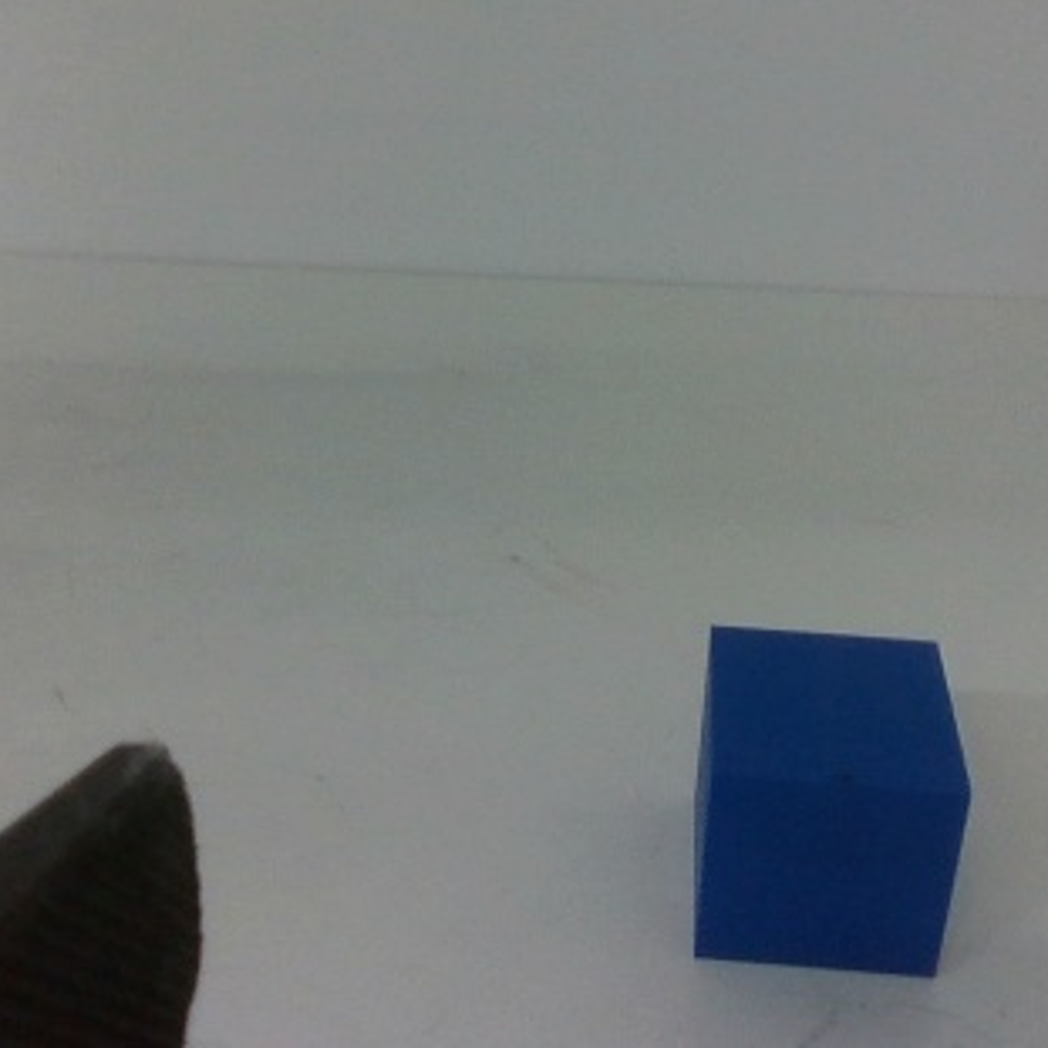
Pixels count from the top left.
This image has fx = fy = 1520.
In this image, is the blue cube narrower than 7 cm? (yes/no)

yes

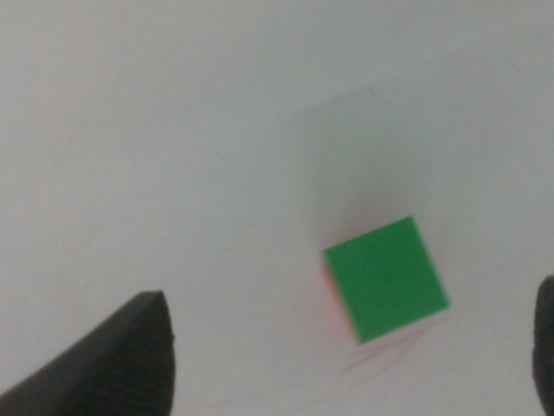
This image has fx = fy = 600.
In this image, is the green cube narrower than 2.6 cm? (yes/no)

no

